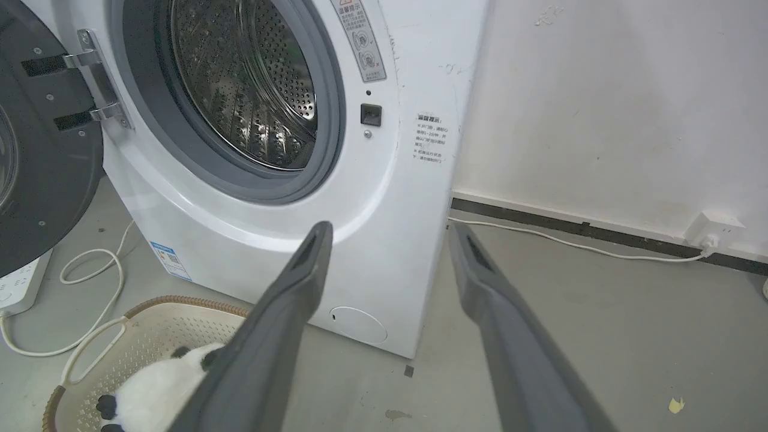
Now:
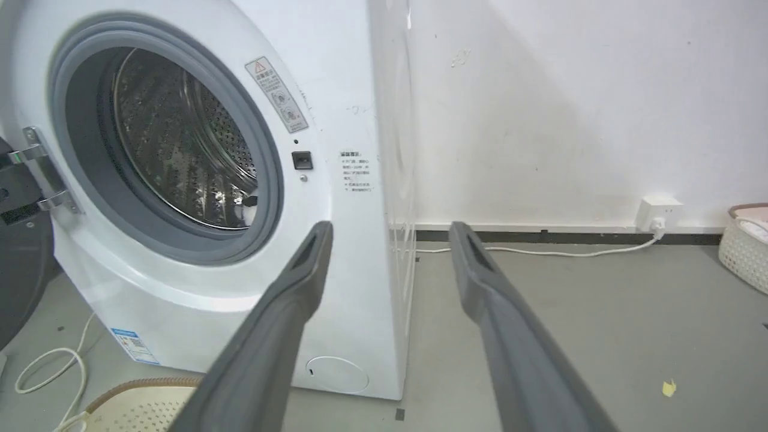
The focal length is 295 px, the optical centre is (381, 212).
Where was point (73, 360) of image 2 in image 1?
[112, 262]
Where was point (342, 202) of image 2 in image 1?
[406, 169]
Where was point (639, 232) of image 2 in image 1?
[687, 245]
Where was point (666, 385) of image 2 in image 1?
[674, 402]
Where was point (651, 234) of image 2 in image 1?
[699, 250]
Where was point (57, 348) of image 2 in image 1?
[98, 249]
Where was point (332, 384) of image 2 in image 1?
[350, 331]
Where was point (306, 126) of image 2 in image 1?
[384, 77]
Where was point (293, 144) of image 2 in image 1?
[364, 95]
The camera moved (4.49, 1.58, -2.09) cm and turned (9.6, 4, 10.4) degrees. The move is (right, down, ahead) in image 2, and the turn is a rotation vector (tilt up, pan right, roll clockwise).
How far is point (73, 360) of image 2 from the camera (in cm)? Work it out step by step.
In image 1: (112, 262)
Lens distortion: too large to triangulate
Estimated depth ≈ 69.0 cm
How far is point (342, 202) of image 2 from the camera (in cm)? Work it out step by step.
In image 1: (406, 169)
Lens distortion: small
Without the rotation = (406, 169) rotated by (-9.6, -4, -10.4) degrees = (382, 217)
Shift in x = 382 - 342 = 40 px
Pixels from centre = 382 - 381 = 1 px
Depth = (focal length · move right - pixels from centre · move ahead) / shift = (295 · 4.49 - 1 · (-2.09)) / 40 = (1324.55 - (-2.09)) / 40 = 1326.64 / 40 = 33.2 cm
